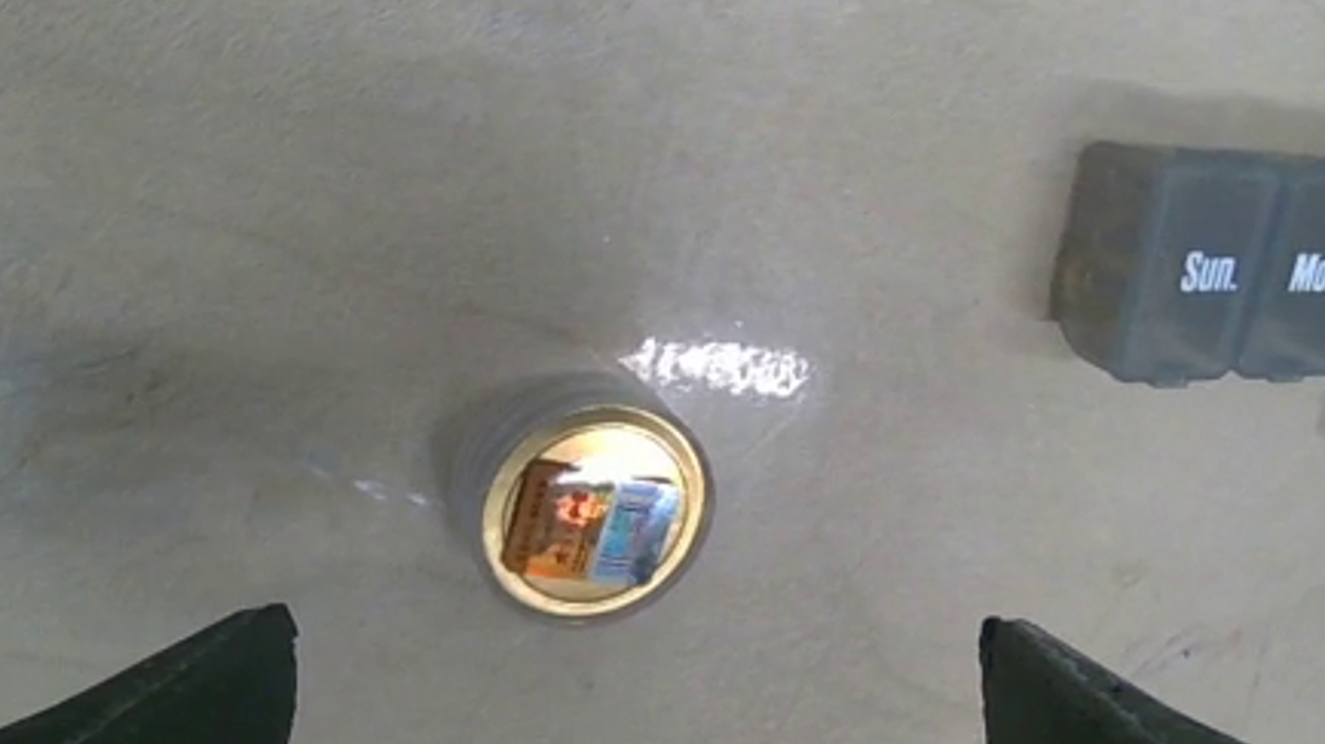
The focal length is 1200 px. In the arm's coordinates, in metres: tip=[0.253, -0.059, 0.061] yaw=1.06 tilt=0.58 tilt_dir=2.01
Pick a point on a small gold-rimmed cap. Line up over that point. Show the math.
Small gold-rimmed cap: at (595, 522)
Going straight down, the gripper lands at: (555, 518)
Error right in the picture ≈ 0.006 m
Error up in the picture ≈ -0.001 m
Picture right, in the arm's axes = (cos(yaw), sin(yaw)) = (cos(1.06), sin(1.06)) = (0.489, 0.872)
Picture up, in the arm's axes = (-sin(yaw), cos(yaw)) = (-0.872, 0.489)
Move = error right × picture right + error up × picture up = 0.006 × (0.489, 0.872) + (-0.001) × (-0.872, 0.489) = (0.004, 0.005) m
Target = tip + move = (0.253, -0.059) + (0.004, 0.005) = (0.257, -0.054) m
Length of the move = √(0.004² + 0.005²) = 0.006 m
Lined up to begin with (within 0.02 m)? 0.006 < 0.02, so yes
